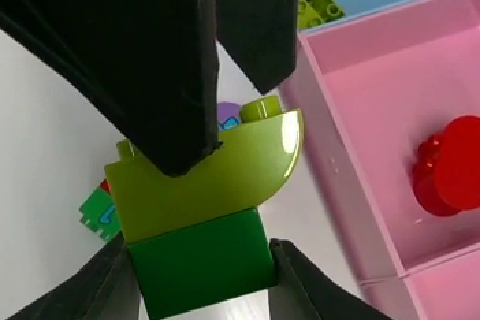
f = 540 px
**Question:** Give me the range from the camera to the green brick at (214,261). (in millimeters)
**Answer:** 125 mm

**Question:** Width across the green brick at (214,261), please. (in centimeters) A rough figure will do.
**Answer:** 2 cm

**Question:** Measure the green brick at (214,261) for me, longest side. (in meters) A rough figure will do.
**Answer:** 0.03 m

